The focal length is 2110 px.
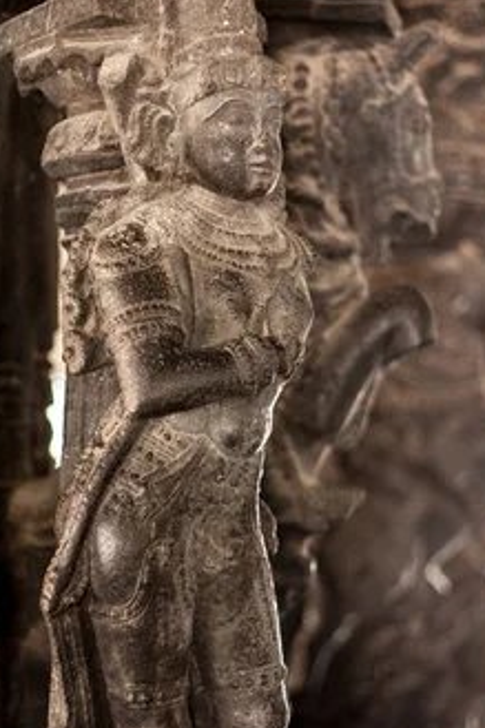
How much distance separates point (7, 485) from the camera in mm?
5505

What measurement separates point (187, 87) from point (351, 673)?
15.8ft

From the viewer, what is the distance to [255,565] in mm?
4441

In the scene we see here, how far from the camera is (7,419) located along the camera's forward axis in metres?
5.54

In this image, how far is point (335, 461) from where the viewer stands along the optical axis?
27.5 feet

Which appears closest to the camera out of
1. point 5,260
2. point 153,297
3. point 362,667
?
point 153,297

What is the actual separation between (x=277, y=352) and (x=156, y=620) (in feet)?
2.00

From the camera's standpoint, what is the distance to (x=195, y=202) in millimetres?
4332

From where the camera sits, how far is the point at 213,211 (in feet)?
14.2

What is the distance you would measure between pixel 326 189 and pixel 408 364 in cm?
302

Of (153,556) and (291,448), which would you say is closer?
(153,556)

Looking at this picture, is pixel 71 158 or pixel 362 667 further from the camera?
pixel 362 667

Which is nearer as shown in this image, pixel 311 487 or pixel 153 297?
pixel 153 297

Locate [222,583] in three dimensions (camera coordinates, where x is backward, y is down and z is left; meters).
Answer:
(-4.39, 0.46, 0.04)

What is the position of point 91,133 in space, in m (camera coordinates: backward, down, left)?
(-4.64, -0.51, 0.33)

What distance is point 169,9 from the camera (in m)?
4.47

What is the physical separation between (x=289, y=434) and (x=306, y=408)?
0.09 metres

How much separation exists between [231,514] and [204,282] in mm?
491

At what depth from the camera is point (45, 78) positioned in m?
4.77

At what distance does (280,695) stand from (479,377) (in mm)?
4262

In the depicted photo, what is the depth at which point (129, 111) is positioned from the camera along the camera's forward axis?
4477 millimetres

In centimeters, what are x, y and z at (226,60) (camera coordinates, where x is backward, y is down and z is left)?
(-433, -62, 3)

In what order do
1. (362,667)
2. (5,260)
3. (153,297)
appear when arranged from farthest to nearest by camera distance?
(362,667) → (5,260) → (153,297)
